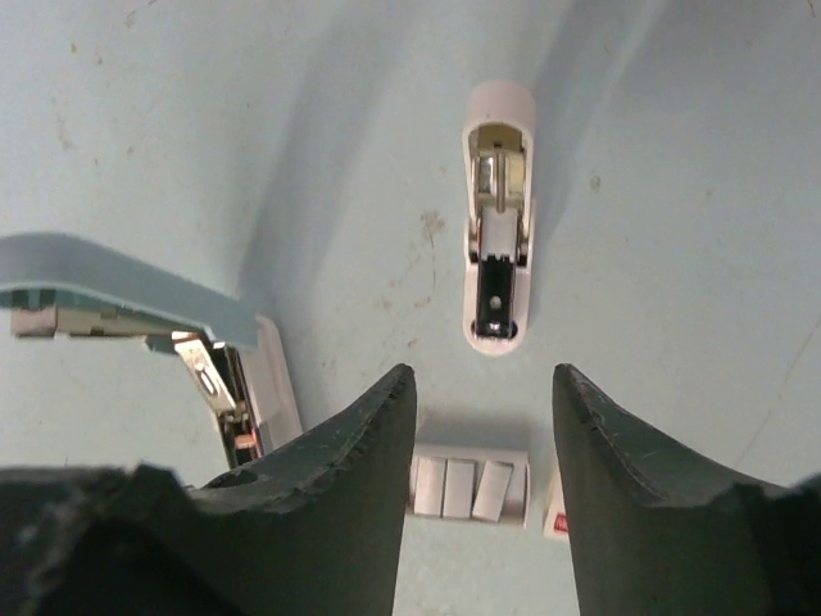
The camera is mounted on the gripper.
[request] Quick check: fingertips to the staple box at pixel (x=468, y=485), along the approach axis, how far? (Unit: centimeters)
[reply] 1.2
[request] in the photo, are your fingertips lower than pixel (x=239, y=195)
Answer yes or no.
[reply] yes
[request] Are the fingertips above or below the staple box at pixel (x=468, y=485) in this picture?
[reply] above
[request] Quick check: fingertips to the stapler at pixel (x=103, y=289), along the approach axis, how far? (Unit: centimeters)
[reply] 1.9
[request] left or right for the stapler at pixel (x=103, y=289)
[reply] left
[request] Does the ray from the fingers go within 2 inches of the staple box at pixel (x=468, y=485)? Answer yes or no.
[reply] no
